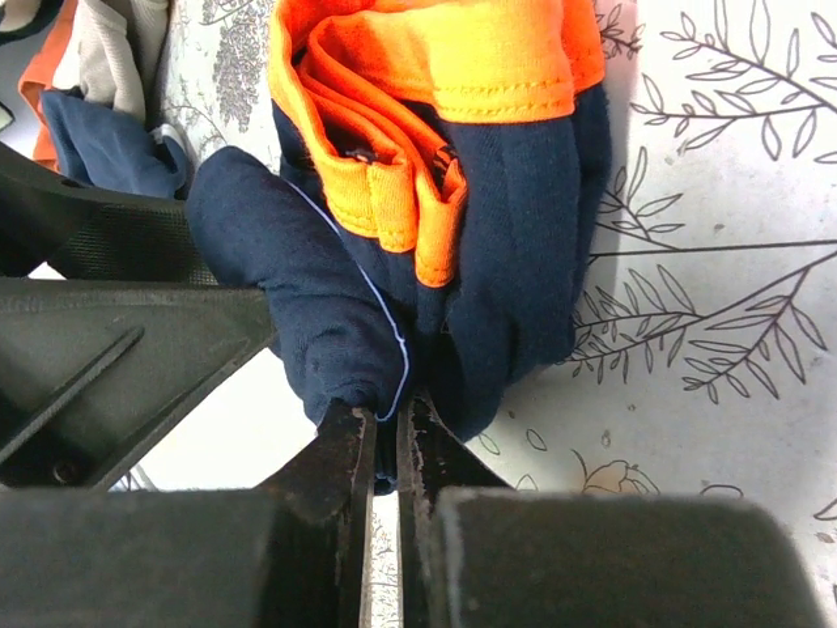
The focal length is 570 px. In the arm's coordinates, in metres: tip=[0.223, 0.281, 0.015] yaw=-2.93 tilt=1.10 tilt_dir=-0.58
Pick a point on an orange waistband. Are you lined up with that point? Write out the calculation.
Orange waistband: pixel (495, 59)
Going straight down, the gripper lands at: (388, 390)
Offset right in the picture ~ 0.051 m
Offset up in the picture ~ 0.069 m
Picture right, in the arm's axes = (cos(yaw), sin(yaw)) = (cos(-2.93), sin(-2.93)) = (-0.978, -0.210)
Picture up, in the arm's axes = (-sin(yaw), cos(yaw)) = (0.210, -0.978)
Move = offset right * picture right + offset up * picture up = 0.051 * (-0.978, -0.210) + 0.069 * (0.210, -0.978) = (-0.035, -0.078) m
Target = tip + move = (0.223, 0.281) + (-0.035, -0.078) = (0.188, 0.203) m
Distance to move = sqrt((-0.035)**2 + (-0.078)**2) = 0.085 m
Lined up (within 0.02 m)? 0.085 >= 0.02, so no
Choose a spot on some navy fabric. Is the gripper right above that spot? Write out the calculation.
Navy fabric: pixel (114, 157)
Going straight down, the gripper lands at: (388, 390)
Offset right in the picture ~ -0.222 m
Offset up in the picture ~ 0.076 m
Picture right, in the arm's axes = (cos(yaw), sin(yaw)) = (cos(-2.93), sin(-2.93)) = (-0.978, -0.210)
Picture up, in the arm's axes = (-sin(yaw), cos(yaw)) = (0.210, -0.978)
Move = offset right * picture right + offset up * picture up = -0.222 * (-0.978, -0.210) + 0.076 * (0.210, -0.978) = (0.233, -0.028) m
Target = tip + move = (0.223, 0.281) + (0.233, -0.028) = (0.456, 0.253) m
Distance to move = sqrt(0.233**2 + (-0.028)**2) = 0.235 m
Lined up (within 0.02 m)? 0.235 >= 0.02, so no
